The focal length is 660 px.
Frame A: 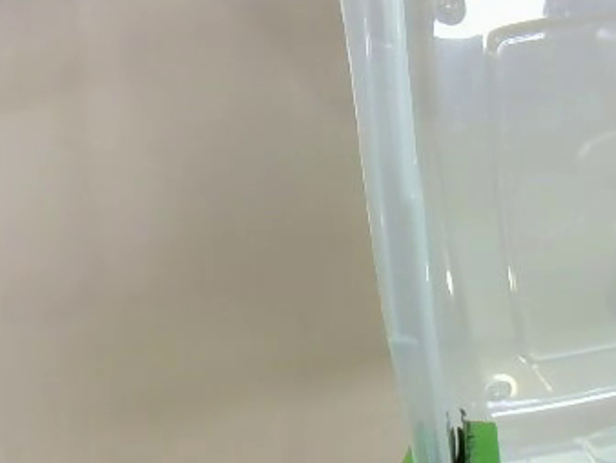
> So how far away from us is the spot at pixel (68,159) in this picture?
Depth: 13.5 inches.
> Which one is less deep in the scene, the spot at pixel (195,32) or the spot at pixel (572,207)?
That would be the spot at pixel (572,207).
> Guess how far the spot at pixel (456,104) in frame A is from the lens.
Its depth is about 10.5 inches.
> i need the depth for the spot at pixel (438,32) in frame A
I'd say 10.2 inches.
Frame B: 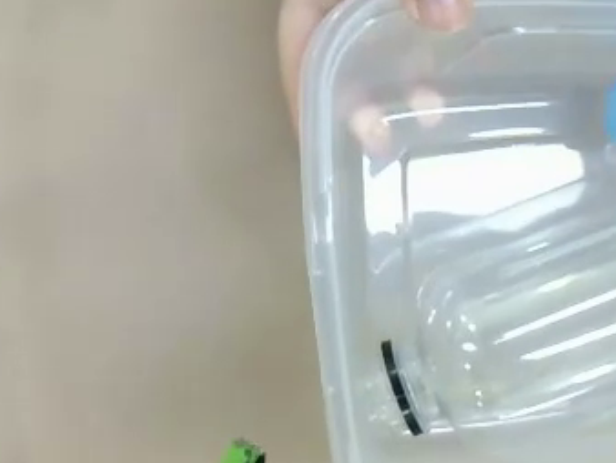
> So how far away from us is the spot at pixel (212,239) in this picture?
I'd estimate 14.6 inches.
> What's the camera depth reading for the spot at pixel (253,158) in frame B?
I'd say 14.8 inches.
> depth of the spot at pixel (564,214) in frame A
Maybe 11.0 inches.
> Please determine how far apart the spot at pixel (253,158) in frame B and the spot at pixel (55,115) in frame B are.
It comes to 4.8 inches.
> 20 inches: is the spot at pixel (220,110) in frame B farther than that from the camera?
nope
